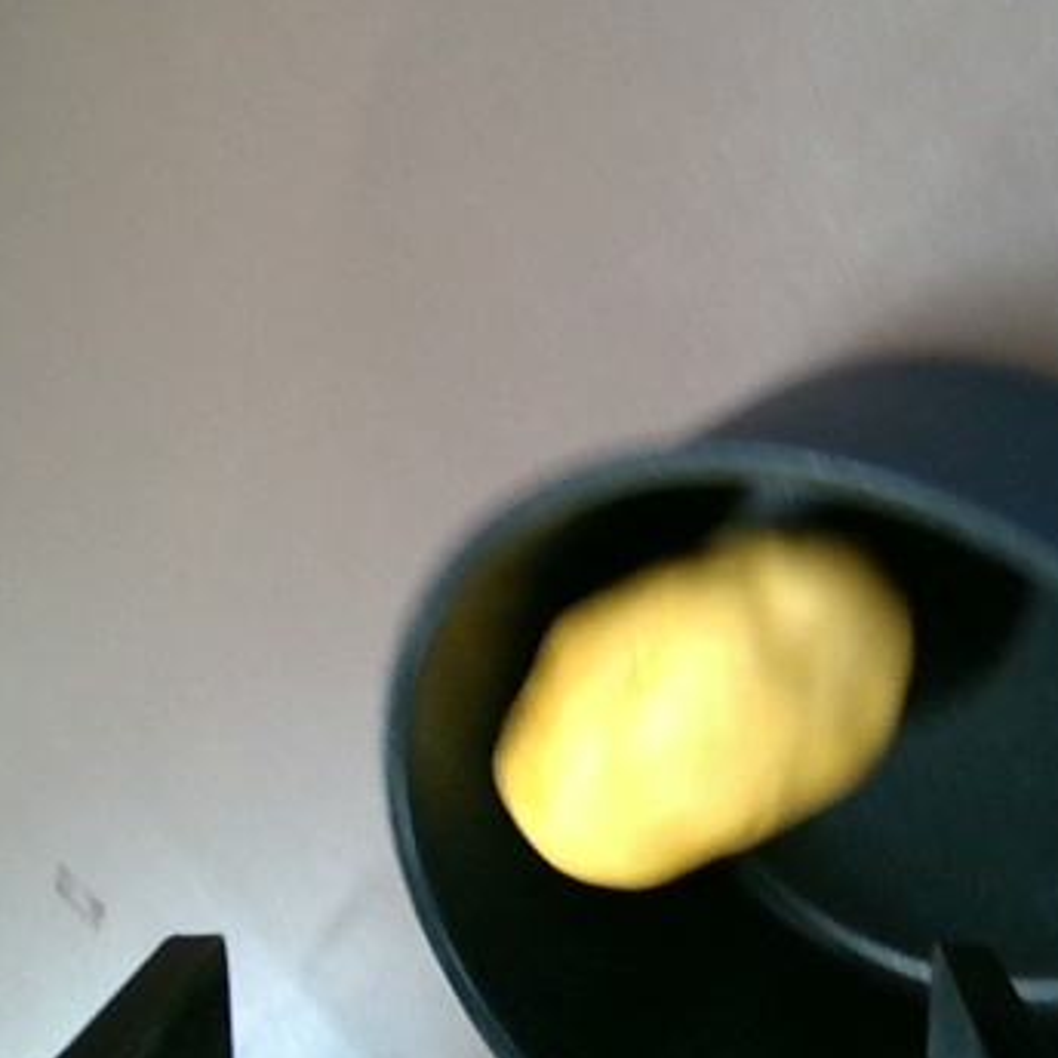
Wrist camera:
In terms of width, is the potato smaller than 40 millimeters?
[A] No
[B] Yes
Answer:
[A] No
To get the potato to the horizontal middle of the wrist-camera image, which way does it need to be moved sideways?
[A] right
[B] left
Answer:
[B] left
